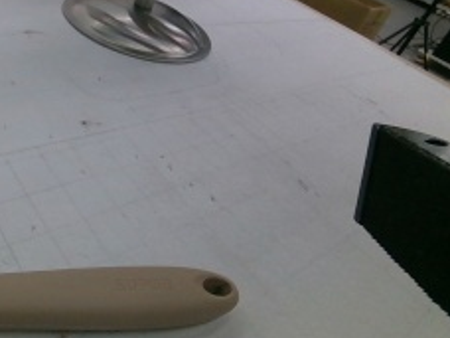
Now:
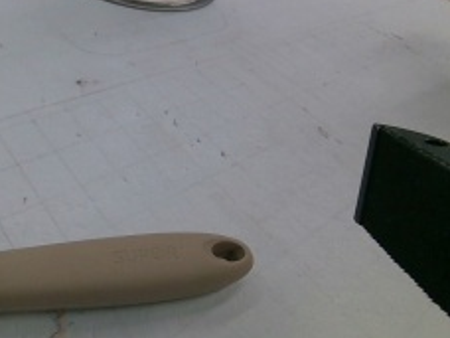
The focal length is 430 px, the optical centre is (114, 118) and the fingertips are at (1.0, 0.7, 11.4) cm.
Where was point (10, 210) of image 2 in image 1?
[20, 237]
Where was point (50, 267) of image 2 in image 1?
[59, 290]
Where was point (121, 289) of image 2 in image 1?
[121, 315]
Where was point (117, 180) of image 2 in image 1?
[117, 216]
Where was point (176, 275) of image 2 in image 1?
[170, 305]
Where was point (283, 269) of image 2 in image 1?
[264, 307]
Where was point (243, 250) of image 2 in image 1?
[230, 286]
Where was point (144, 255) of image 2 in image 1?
[142, 284]
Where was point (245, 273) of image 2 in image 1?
[231, 308]
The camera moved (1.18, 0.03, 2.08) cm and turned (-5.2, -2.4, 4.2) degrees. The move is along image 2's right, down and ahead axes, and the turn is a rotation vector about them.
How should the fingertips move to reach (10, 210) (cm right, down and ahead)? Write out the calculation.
Match in image 1: (20, 237)
Lens distortion: small
Corrected for the turn = (20, 237) rotated by (5.2, 2.4, -4.2) degrees = (48, 201)
Parallax in x = 48 - 10 = 38 px
Pixels from centre = 48 - 114 = -66 px
Depth = (focal length · move right - pixels from centre · move ahead) / parallax = (430 · 1.18 - (-66) · 2.08) / 38 = (507.4 - (-137.28)) / 38 = 644.68 / 38 = 17.0 cm
Right of the camera = (x - centre x) · depth / focal length = (10 - 114) · 17.0 / 430 = -4.1 cm
Down from the camera = (y - centre y) · depth / focal length = (210 - 118) · 17.0 / 430 = 3.6 cm
Offset = (right, down, depth) - fingertips = (-4.1, 3.6, 17.0) - (1.0, 0.7, 11.4) = (-5.1, 2.9, 5.6) cm
Between the fingers? no
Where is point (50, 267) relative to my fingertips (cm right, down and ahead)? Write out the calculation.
Match in image 1: (59, 290)
Lens distortion: small
Corrected for the turn = (59, 290) rotated by (5.2, 2.4, -4.2) degrees = (90, 248)
Parallax in x = 90 - 50 = 40 px
Pixels from centre = 90 - 114 = -24 px
Depth = (focal length · move right - pixels from centre · move ahead) / parallax = (430 · 1.18 - (-24) · 2.08) / 40 = (507.4 - (-49.92)) / 40 = 557.32 / 40 = 13.9 cm
Right of the camera = (x - centre x) · depth / focal length = (50 - 114) · 13.9 / 430 = -2.1 cm
Down from the camera = (y - centre y) · depth / focal length = (267 - 118) · 13.9 / 430 = 4.8 cm
Offset = (right, down, depth) - fingertips = (-2.1, 4.8, 13.9) - (1.0, 0.7, 11.4) = (-3.1, 4.1, 2.5) cm
Between the fingers? no
